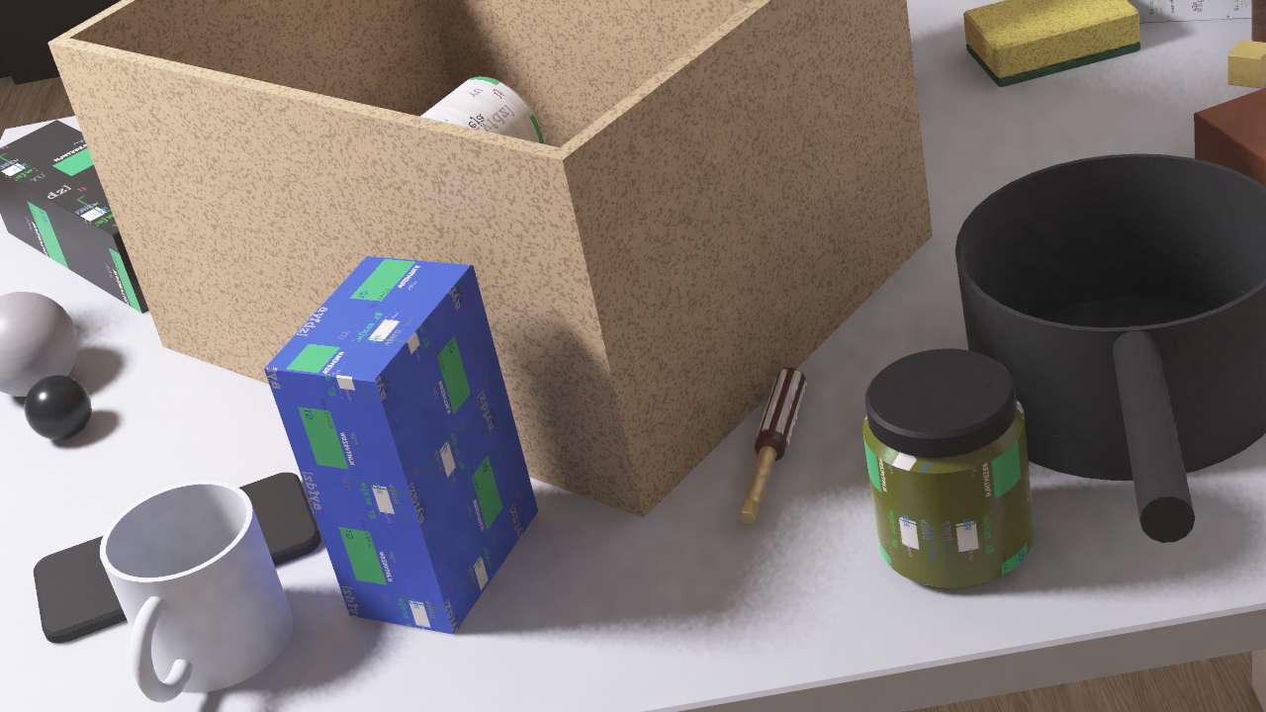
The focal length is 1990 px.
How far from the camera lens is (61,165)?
139.7 cm

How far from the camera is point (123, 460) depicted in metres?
1.20

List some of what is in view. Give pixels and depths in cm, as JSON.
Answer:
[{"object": "sponge", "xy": [1048, 36], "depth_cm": 136.4}, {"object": "ball", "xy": [57, 407], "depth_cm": 119.9}]

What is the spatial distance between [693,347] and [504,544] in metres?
0.14

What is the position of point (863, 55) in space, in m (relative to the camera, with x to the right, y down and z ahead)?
(0.131, -0.170, 1.125)

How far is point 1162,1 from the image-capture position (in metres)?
1.41

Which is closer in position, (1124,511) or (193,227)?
(1124,511)

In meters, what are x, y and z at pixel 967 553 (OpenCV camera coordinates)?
(0.160, 0.094, 0.951)

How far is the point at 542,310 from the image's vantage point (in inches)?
39.89

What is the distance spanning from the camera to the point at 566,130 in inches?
54.50

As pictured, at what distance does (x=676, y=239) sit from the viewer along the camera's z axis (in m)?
1.02

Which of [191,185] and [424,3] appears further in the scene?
[424,3]

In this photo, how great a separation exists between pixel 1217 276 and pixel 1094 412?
0.523 feet

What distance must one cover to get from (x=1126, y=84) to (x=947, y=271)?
24.6 centimetres

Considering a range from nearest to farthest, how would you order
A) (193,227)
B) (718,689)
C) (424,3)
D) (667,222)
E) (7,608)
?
(718,689) < (667,222) < (7,608) < (193,227) < (424,3)

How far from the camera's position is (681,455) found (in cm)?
107.5

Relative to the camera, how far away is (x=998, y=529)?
0.95 meters

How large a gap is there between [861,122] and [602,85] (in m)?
0.25
